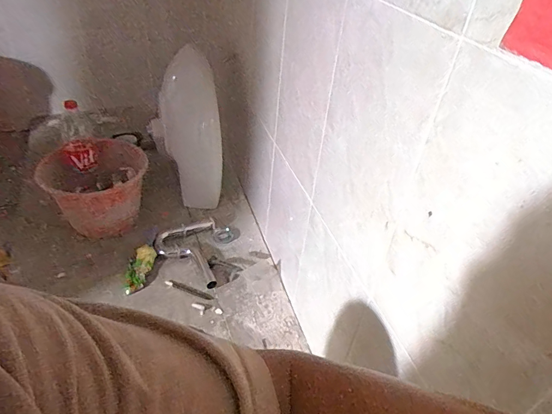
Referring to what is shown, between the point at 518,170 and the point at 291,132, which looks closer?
the point at 518,170

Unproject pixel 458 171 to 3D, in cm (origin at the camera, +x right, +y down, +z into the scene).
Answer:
(19.4, -3.8, 42.2)

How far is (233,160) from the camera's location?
1289mm

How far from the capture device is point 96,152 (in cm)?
113.8

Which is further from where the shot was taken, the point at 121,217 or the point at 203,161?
the point at 203,161

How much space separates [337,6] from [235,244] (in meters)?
0.741

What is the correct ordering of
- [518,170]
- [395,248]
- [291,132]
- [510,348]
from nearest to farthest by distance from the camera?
[518,170], [510,348], [395,248], [291,132]

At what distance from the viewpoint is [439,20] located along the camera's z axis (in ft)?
1.363

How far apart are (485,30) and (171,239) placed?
97.7cm

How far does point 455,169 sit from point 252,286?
0.739m

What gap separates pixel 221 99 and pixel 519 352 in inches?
38.22

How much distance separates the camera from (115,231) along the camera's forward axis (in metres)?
1.160

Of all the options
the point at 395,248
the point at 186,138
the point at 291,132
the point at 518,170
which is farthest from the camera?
the point at 186,138

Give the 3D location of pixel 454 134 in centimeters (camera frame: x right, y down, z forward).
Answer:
(18.8, -7.6, 41.9)

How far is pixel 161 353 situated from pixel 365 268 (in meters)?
0.470

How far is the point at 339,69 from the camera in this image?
0.617 m

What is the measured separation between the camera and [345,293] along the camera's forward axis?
2.355ft

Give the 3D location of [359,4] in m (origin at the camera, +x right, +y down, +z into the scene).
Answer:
(0.116, -0.284, 0.555)

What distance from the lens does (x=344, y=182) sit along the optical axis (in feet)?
2.225

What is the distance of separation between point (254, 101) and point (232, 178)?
0.288 m

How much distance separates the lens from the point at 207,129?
123.2cm

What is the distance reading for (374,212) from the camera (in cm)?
59.2

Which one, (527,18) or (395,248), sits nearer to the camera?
(527,18)
